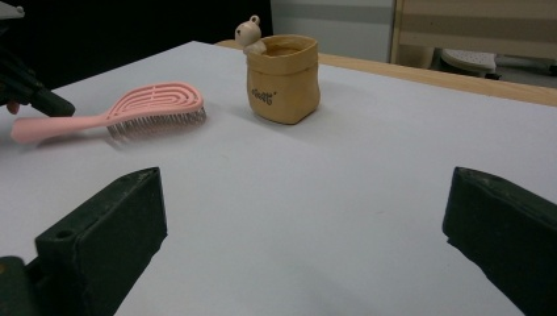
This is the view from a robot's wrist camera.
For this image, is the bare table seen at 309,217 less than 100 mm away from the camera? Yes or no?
no
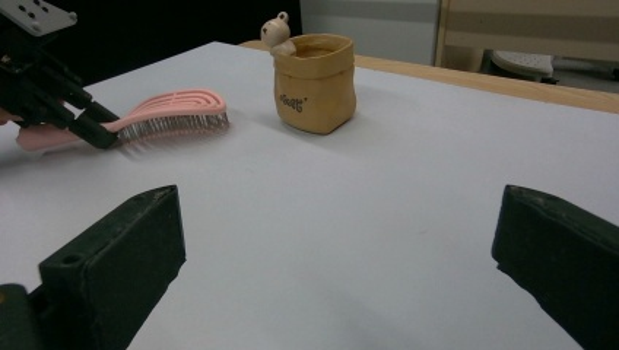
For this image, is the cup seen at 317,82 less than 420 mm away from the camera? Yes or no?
yes
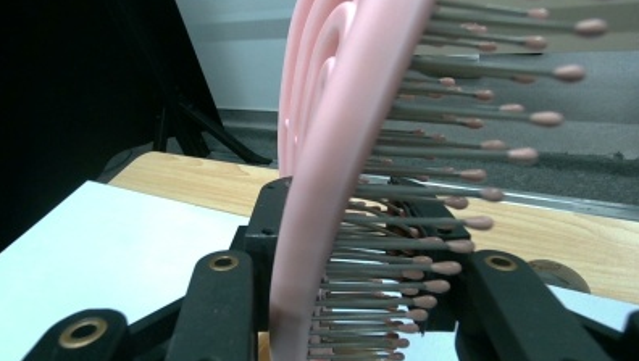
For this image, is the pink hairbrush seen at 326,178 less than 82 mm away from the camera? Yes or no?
yes
